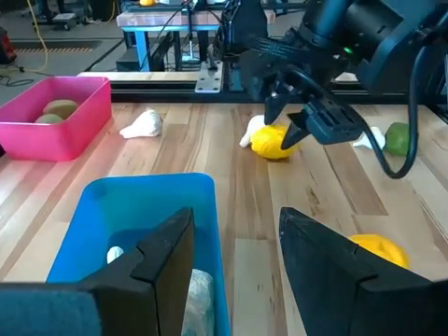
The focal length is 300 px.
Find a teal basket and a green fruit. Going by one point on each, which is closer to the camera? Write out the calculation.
Teal basket: pixel (127, 203), depth ≈ 31.8 cm
Green fruit: pixel (396, 135), depth ≈ 42.6 cm
Depths: 31.8 < 42.6
Closer to the camera: teal basket
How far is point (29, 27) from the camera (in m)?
5.126
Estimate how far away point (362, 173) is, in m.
0.408
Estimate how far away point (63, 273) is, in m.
0.232
